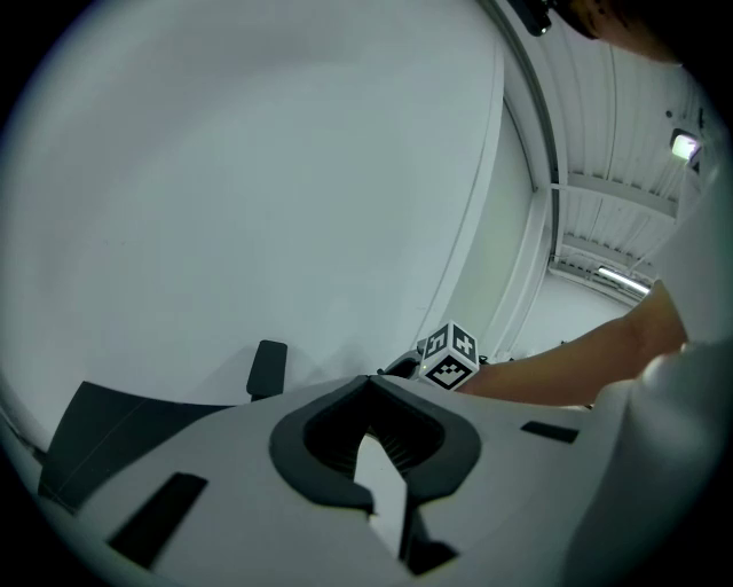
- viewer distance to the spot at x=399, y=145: 26.2 cm.
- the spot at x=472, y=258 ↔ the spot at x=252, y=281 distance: 106.6 cm.
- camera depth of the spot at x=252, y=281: 22.3 cm.
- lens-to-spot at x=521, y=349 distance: 332.2 cm.
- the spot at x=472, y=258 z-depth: 91.9 cm.
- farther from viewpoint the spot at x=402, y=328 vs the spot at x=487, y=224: The spot at x=487, y=224.
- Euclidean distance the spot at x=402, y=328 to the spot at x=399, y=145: 41.4 cm.
